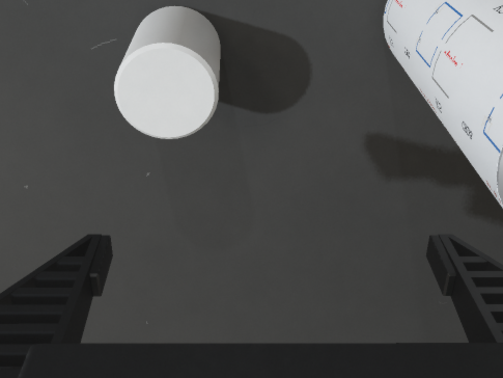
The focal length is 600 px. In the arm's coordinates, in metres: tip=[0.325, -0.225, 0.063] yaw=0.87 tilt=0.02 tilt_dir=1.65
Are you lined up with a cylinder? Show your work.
Cylinder: at (170, 74)
Where the gripper would land: (254, 76)
Gap right in the picture ≈ -0.032 m
Gap up in the picture ≈ 0.020 m
Picture right, in the arm's axes = (cos(yaw), sin(yaw)) = (cos(0.87), sin(0.87)) = (0.645, 0.764)
Picture up, in the arm's axes = (-sin(yaw), cos(yaw)) = (-0.764, 0.645)
Move = gap right · picture right + gap up · picture up = -0.032 · (0.645, 0.764) + 0.020 · (-0.764, 0.645) = (-0.036, -0.012) m
Target = tip + move = (0.325, -0.225) + (-0.036, -0.012) = (0.289, -0.237) m
Distance to move = √((-0.036)² + (-0.012)²) = 0.038 m
Lined up (within 0.02 m)? 0.038 ≥ 0.02, so no
